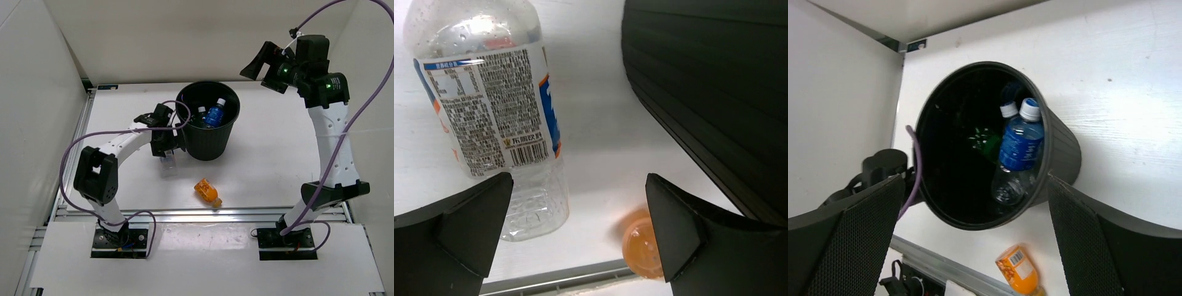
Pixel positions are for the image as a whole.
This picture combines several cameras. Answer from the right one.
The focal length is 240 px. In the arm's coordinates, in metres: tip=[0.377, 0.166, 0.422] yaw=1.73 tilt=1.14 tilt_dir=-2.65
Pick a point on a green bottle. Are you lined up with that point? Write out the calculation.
Green bottle: at (986, 145)
Going straight down, the gripper lands at: (1101, 185)
Offset right in the image ~ -0.172 m
Offset up in the image ~ 0.075 m
Image right, in the arm's axes = (cos(yaw), sin(yaw)) = (cos(1.73), sin(1.73)) = (-0.159, 0.987)
Image up, in the arm's axes = (-sin(yaw), cos(yaw)) = (-0.987, -0.159)
Move = offset right * image right + offset up * image up = -0.172 * (-0.159, 0.987) + 0.075 * (-0.987, -0.159) = (-0.047, -0.182) m
Goal = tip + move = (0.377, 0.166) + (-0.047, -0.182) = (0.330, -0.016) m
Length of the move = sqrt((-0.047)**2 + (-0.182)**2) = 0.188 m
Lined up (within 0.02 m)? 0.188 >= 0.02, so no
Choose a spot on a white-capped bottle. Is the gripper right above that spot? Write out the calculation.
White-capped bottle: at (1008, 110)
Going straight down, the gripper lands at: (1101, 185)
Offset right in the image ~ -0.121 m
Offset up in the image ~ 0.136 m
Image right, in the arm's axes = (cos(yaw), sin(yaw)) = (cos(1.73), sin(1.73)) = (-0.159, 0.987)
Image up, in the arm's axes = (-sin(yaw), cos(yaw)) = (-0.987, -0.159)
Move = offset right * image right + offset up * image up = -0.121 * (-0.159, 0.987) + 0.136 * (-0.987, -0.159) = (-0.115, -0.141) m
Goal = tip + move = (0.377, 0.166) + (-0.115, -0.141) = (0.262, 0.025) m
Length of the move = sqrt((-0.115)**2 + (-0.141)**2) = 0.182 m
Lined up (within 0.02 m)? 0.182 >= 0.02, so no
